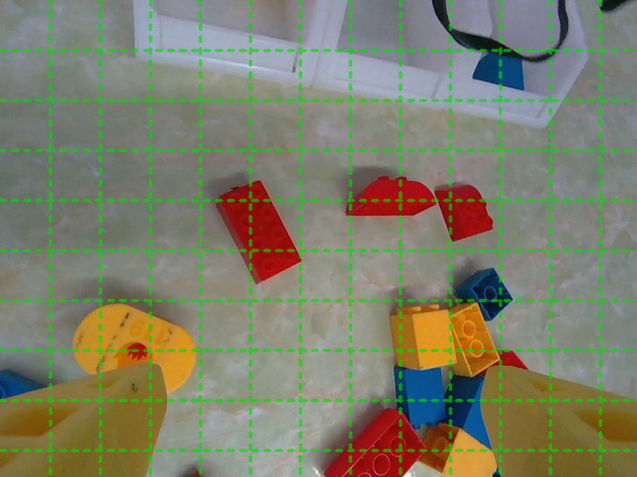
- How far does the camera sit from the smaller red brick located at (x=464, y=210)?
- Approximately 0.328 m.
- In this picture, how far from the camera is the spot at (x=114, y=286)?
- 0.241 m, roughly.
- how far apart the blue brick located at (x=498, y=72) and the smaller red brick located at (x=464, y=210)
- roughly 0.143 m
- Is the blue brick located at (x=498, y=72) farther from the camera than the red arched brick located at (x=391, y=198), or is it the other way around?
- The blue brick is the more distant one.
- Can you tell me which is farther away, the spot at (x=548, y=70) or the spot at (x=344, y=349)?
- The spot at (x=548, y=70) is further.
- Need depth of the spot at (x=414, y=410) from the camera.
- I'd say 0.277 m.
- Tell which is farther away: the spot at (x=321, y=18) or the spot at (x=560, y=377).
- That's the spot at (x=560, y=377).
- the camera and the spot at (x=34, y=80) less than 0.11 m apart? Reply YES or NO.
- NO
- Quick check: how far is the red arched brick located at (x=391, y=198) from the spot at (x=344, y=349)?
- I get 0.116 m.
